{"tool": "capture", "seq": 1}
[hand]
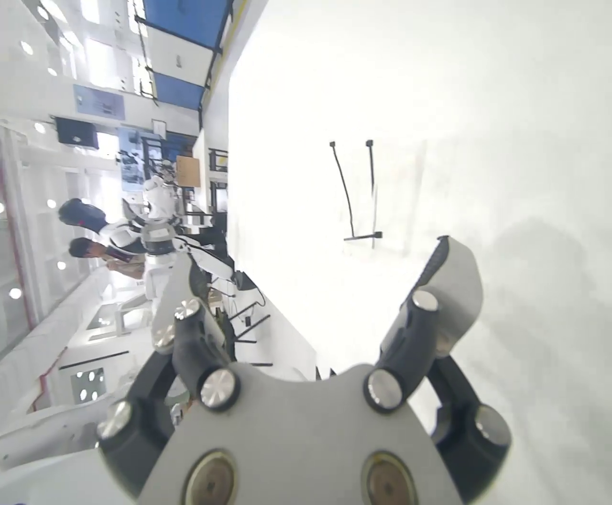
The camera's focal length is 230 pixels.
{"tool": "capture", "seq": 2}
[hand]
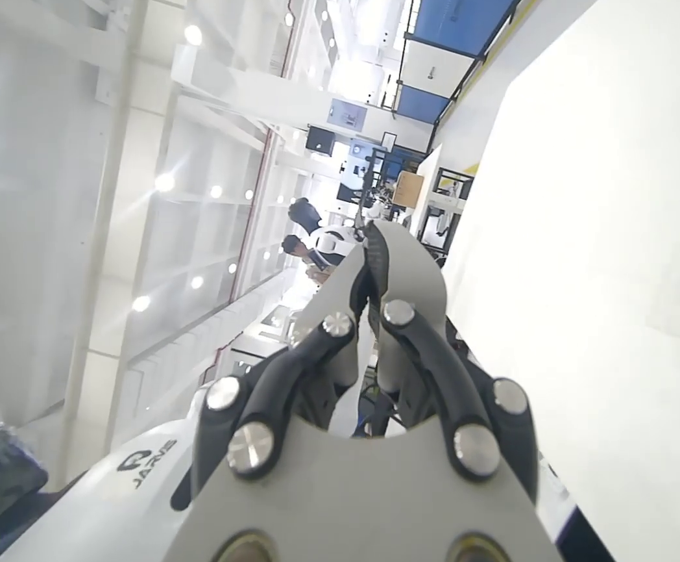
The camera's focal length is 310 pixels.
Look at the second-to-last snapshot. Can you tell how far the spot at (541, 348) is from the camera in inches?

4.6

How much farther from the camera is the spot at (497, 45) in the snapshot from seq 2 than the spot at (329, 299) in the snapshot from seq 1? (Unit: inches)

83.6

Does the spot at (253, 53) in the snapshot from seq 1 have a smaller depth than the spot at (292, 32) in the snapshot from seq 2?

yes

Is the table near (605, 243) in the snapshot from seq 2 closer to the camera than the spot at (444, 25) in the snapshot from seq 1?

no

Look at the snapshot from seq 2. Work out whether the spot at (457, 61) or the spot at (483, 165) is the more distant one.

spot at (457, 61)

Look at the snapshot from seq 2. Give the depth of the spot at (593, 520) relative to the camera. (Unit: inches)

8.7

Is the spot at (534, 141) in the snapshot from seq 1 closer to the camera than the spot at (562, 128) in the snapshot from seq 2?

yes

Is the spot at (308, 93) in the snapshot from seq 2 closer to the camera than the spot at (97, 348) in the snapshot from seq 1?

yes

